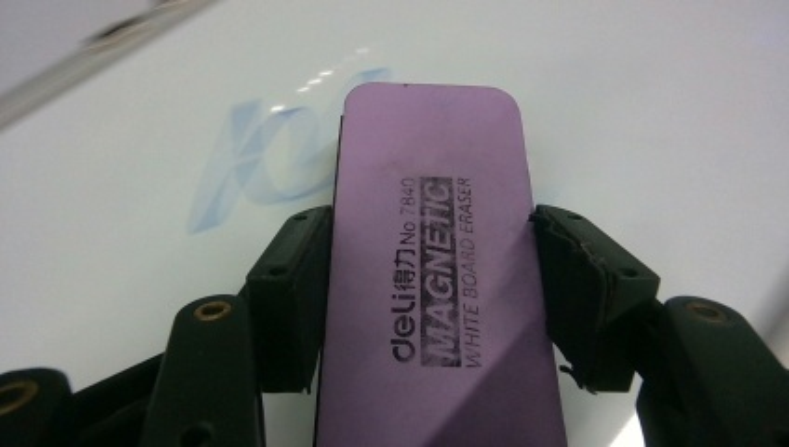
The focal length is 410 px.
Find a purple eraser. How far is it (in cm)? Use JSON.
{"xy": [440, 367], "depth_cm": 7.7}
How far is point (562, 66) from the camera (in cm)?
15.9
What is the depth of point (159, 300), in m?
0.127
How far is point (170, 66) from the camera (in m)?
0.168
